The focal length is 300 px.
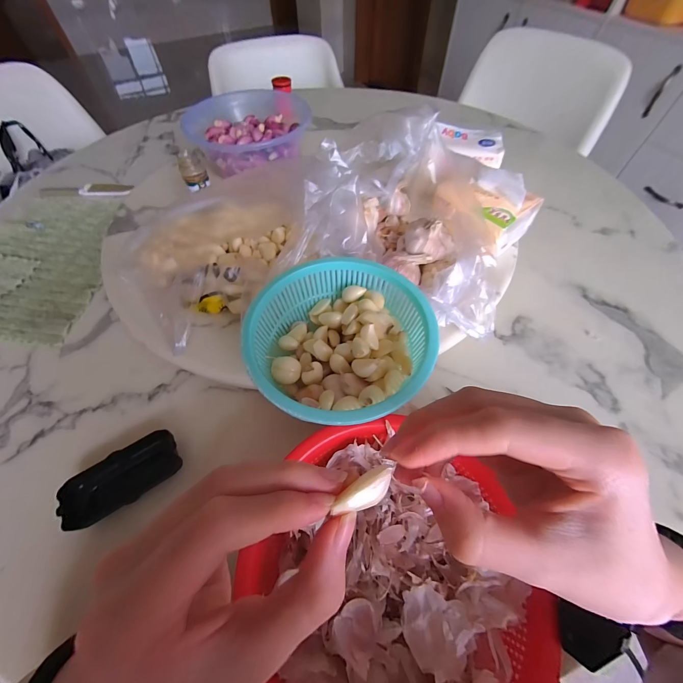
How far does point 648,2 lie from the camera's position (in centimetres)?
100.5

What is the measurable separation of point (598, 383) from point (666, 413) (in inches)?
3.09

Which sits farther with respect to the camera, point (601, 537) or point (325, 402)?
point (325, 402)

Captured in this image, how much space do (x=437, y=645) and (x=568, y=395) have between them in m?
0.307

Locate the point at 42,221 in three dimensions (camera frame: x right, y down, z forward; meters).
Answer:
(-0.563, -0.225, 0.566)

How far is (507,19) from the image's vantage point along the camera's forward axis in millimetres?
1346

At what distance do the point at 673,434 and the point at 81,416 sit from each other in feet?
2.331

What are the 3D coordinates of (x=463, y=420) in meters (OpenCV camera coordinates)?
(0.044, 0.028, 0.108)

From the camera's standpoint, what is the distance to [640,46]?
1075mm

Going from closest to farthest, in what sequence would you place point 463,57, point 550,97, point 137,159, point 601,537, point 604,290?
point 601,537 → point 604,290 → point 137,159 → point 550,97 → point 463,57

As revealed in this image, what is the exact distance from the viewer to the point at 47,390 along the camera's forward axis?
39.2cm

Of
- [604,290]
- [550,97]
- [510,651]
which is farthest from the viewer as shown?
[550,97]

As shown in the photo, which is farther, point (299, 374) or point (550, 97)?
point (550, 97)

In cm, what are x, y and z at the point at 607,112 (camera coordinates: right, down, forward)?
(74.7, -64.4, 84.5)

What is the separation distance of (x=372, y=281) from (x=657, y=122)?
59.00 inches

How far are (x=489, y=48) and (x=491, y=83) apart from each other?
91 millimetres

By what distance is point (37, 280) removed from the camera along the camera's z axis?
0.489 metres

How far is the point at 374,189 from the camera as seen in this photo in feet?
1.277

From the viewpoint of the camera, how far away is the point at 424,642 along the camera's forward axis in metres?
0.207

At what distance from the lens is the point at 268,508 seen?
0.308ft

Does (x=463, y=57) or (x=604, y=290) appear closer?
(x=604, y=290)

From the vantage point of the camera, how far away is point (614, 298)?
48.4 cm

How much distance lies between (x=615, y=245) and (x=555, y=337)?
0.951 feet
